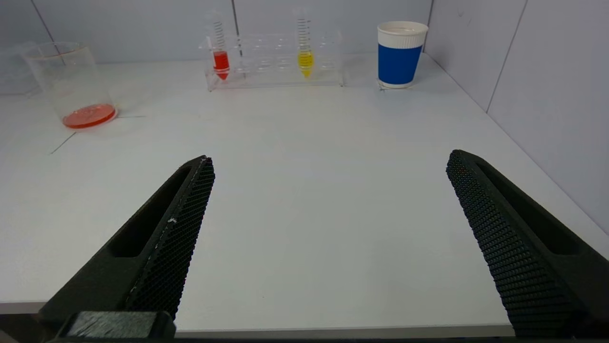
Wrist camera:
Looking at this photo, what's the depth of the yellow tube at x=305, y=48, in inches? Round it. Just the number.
21
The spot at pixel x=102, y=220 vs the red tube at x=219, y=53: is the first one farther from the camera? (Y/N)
N
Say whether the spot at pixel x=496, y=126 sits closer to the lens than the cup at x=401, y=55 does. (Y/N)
Y
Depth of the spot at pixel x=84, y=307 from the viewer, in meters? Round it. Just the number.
0.07
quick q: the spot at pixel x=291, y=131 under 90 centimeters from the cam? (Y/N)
Y
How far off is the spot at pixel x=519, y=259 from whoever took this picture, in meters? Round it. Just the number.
0.08
